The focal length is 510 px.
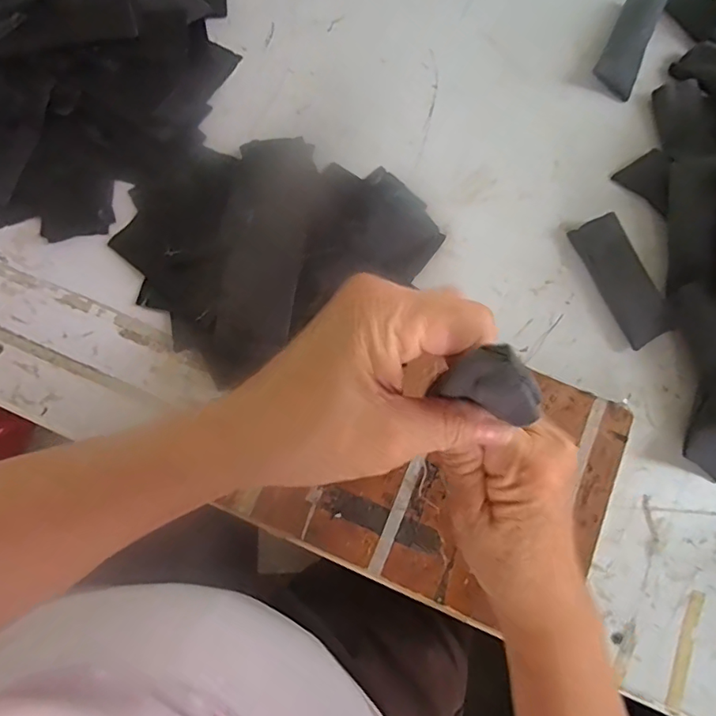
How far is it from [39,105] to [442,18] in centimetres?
36.9

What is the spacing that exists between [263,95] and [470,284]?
0.249m

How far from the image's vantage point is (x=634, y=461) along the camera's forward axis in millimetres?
375

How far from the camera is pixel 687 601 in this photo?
357 millimetres

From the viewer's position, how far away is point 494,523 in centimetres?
21.8

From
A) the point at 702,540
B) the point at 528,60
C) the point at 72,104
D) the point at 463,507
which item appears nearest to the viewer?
the point at 463,507

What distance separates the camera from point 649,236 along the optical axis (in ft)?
1.361

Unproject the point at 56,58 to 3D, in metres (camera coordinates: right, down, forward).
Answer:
(-0.247, -0.245, 0.407)

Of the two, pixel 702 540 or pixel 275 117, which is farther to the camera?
pixel 275 117

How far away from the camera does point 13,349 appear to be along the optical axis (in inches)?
15.17

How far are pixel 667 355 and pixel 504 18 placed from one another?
346 millimetres

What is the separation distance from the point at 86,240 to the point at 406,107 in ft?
0.966

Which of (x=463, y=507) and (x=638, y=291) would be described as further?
(x=638, y=291)

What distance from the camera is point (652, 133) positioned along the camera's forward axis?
441mm

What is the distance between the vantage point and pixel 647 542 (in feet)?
1.202

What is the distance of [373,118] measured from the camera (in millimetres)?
441

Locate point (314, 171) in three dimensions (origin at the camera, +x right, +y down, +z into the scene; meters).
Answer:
(-0.036, -0.154, 0.414)

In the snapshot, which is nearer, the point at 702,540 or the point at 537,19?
the point at 702,540

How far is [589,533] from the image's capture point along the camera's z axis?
0.358m

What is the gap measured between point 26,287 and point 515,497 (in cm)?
39.4

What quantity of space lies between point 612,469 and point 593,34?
0.398 metres

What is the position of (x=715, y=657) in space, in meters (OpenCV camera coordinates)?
(0.242, 0.202, 0.349)

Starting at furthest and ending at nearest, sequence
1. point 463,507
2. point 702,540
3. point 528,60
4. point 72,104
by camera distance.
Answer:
point 528,60, point 72,104, point 702,540, point 463,507
